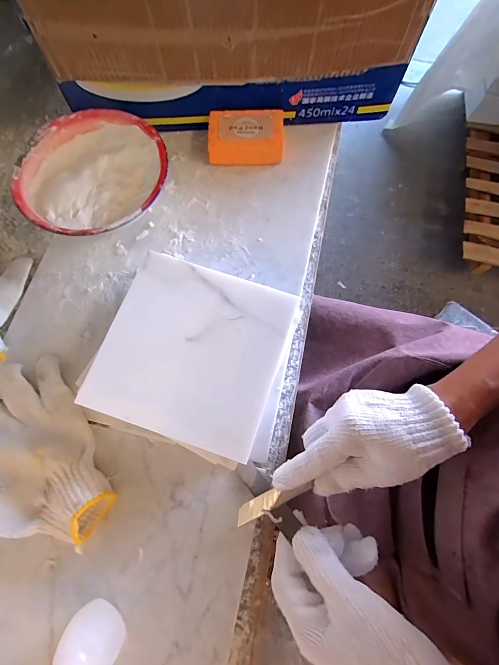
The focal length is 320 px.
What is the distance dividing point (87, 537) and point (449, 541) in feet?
1.02

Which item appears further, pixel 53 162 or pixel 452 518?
pixel 53 162

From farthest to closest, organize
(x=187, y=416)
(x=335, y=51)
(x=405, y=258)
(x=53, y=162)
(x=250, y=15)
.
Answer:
1. (x=405, y=258)
2. (x=53, y=162)
3. (x=335, y=51)
4. (x=250, y=15)
5. (x=187, y=416)

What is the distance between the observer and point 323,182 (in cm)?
41.4

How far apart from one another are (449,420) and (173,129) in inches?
18.16

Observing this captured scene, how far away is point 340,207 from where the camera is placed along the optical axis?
127.5cm

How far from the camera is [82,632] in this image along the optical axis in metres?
0.24

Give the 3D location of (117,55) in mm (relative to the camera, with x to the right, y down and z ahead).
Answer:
(-138, -289, 330)

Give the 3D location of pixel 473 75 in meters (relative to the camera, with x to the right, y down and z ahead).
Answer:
(0.708, -0.812, 1.002)

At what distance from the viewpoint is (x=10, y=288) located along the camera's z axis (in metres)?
0.35

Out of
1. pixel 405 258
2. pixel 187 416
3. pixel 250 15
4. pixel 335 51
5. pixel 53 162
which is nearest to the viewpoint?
pixel 187 416

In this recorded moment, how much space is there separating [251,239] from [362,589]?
341 millimetres

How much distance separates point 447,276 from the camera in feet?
3.90

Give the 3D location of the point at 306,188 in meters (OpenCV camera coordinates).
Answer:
(0.073, -0.183, 0.403)

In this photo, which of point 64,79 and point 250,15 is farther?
point 64,79

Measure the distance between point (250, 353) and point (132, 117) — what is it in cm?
31.6

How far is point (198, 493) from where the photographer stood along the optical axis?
29.9 centimetres

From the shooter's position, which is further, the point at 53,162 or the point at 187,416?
the point at 53,162

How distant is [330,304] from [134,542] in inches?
15.35

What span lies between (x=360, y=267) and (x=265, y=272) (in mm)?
966

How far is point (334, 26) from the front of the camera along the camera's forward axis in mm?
318

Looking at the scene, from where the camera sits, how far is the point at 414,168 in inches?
50.09

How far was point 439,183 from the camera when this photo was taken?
1235mm
